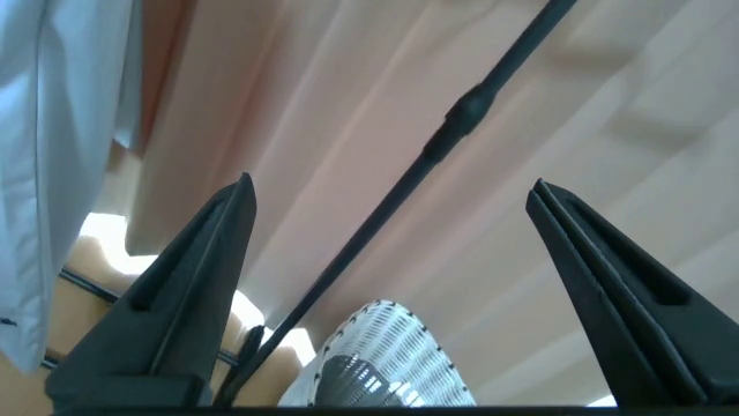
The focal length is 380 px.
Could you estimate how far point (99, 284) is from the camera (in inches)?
29.42

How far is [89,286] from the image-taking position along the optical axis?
0.733 m
